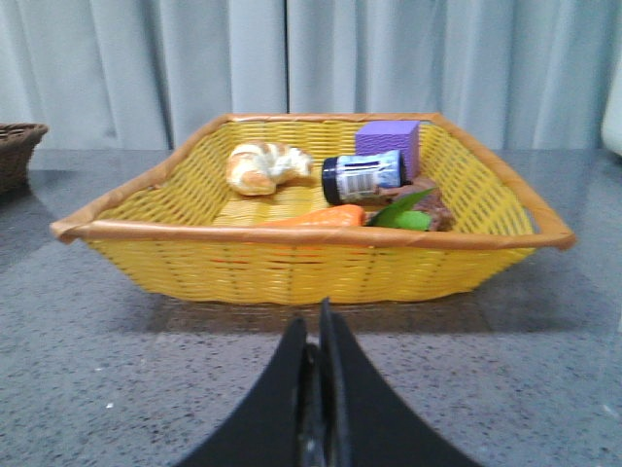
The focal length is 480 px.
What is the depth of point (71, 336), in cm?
30.0
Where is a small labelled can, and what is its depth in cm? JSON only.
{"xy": [351, 177], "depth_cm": 46.0}
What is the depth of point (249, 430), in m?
0.069
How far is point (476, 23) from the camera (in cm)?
67.6
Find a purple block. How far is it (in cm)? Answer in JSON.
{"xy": [379, 136], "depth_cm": 50.6}
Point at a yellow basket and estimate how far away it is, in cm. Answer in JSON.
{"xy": [173, 228], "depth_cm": 26.0}
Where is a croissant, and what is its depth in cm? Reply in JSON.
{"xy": [259, 165], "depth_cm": 49.8}
